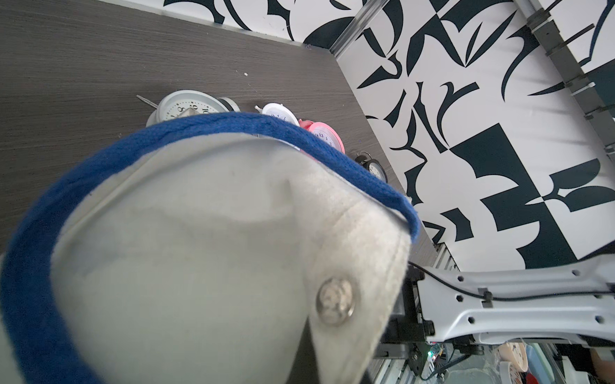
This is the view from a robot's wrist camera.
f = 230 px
Operator: So how far away from us is point 436,338 in this picture? Give it in inches. Reply in plain English.
Robot: Approximately 8.3 inches.
Operator: Tell me the distance from the camera to point 466,193. Give it in inches. Reply in plain English.
Robot: I'd say 26.4 inches.
Operator: What is the depth value of point 443,333? Give it in inches. Reply in plain English.
Robot: It's about 8.3 inches away.
Operator: What's the range from the camera to point 382,25? Give it in inches. Reply in plain English.
Robot: Estimated at 27.6 inches.
Operator: So how far away from us is point 551,121 in this picture? Give it in inches. Reply in plain English.
Robot: Its depth is about 19.8 inches.
Operator: how far away is point 475,50 from the camera in this shot
Give it in inches. Reply in plain English.
Robot: 22.2 inches or so.
Operator: What's the range from the camera to point 296,382? Give it in inches. Reply in plain English.
Robot: I'd say 2.5 inches.
